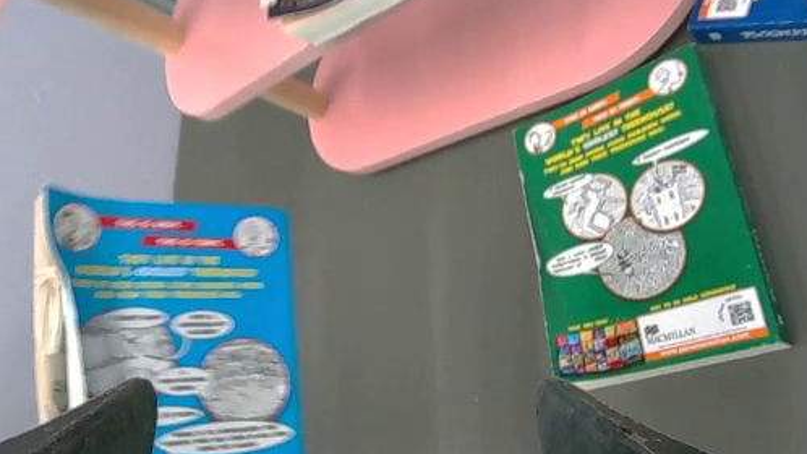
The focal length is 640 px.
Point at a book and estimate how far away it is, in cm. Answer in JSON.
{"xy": [650, 268], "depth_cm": 39.6}
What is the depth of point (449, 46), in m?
0.54
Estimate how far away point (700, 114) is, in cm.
38.8
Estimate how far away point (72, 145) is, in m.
0.87
